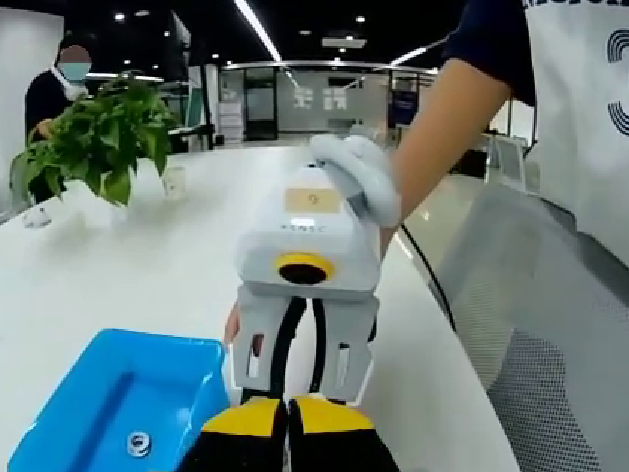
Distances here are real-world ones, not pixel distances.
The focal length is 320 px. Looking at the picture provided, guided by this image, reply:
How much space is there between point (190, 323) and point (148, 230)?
0.35m

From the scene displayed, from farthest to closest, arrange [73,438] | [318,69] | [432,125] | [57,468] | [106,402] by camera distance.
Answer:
[318,69] → [432,125] → [106,402] → [73,438] → [57,468]

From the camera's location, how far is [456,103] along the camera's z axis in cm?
27.0

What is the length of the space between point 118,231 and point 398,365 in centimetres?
59.9

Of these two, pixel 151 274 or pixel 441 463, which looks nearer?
pixel 441 463

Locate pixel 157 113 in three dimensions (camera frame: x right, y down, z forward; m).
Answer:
(-0.330, -0.272, 0.579)

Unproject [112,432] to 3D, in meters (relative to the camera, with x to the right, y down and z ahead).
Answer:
(-0.159, 0.158, 0.176)

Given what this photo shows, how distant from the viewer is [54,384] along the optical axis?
0.20m

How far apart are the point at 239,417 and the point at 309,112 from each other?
5.65m

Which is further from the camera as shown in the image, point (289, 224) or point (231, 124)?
point (231, 124)

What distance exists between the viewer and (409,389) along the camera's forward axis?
24.7 centimetres

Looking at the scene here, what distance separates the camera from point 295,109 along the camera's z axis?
206.28 inches

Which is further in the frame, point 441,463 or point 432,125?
point 432,125

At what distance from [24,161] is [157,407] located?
59.0 cm

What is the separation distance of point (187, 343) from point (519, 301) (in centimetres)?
34.1

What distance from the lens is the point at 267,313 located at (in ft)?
0.62

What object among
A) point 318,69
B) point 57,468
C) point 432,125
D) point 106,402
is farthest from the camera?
point 318,69

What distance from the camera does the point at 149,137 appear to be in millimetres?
551

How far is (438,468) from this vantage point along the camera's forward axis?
171 millimetres

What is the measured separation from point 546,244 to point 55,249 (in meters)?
0.82

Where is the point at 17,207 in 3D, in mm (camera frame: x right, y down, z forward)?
(-2155, -265, 1513)

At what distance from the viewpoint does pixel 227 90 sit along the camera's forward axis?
506.5 centimetres

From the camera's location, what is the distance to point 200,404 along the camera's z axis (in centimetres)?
17.6
